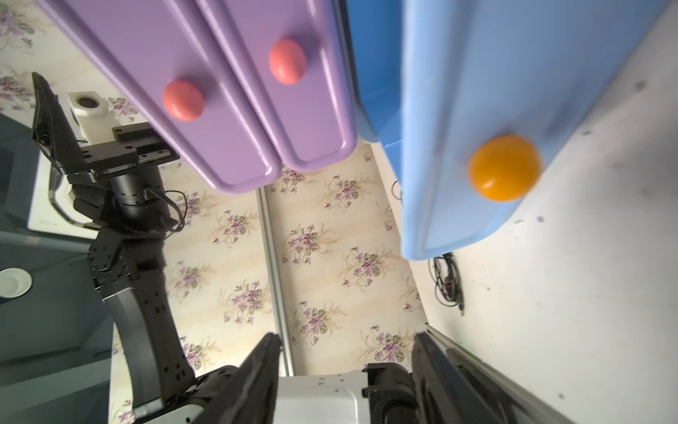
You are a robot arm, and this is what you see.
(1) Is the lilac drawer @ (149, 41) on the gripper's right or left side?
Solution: left
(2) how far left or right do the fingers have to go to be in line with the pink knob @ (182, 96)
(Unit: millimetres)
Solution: left by 102
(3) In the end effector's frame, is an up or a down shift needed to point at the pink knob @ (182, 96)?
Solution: up
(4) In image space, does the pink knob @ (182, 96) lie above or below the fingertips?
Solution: above
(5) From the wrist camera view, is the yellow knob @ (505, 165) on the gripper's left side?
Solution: no
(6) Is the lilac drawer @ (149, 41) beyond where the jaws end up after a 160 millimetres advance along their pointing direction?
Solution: no
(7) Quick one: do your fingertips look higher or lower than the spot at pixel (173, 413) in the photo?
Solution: higher
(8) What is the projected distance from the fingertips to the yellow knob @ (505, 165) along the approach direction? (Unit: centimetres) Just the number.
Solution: 2.2
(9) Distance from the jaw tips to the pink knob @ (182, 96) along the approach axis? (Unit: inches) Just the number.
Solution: 4.0
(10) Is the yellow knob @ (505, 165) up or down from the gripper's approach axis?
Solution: up
